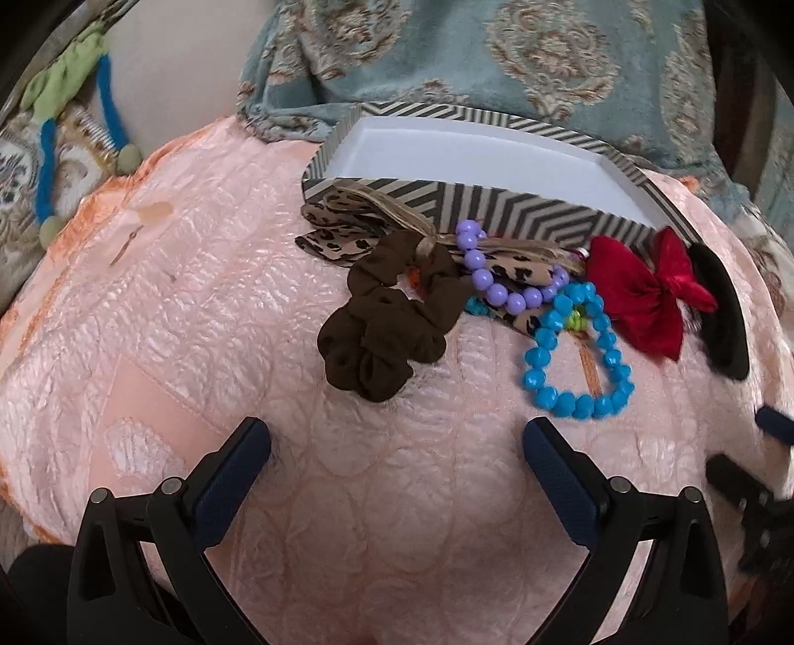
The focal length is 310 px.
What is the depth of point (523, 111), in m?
0.31
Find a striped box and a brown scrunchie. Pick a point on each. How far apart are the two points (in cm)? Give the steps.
Striped box: at (522, 216), depth ≈ 16.0 cm
Brown scrunchie: at (367, 341), depth ≈ 10.2 cm
Difference across the image ≈ 11.1 cm
Depth difference = 16.0 - 10.2 = 5.8 cm
Distance = √(difference across the image² + depth difference²) = √(11.1² + 5.8²) = 12.5 cm
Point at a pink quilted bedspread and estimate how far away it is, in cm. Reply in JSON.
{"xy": [172, 316], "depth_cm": 12.9}
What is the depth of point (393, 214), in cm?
13.8
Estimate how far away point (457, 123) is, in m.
0.29
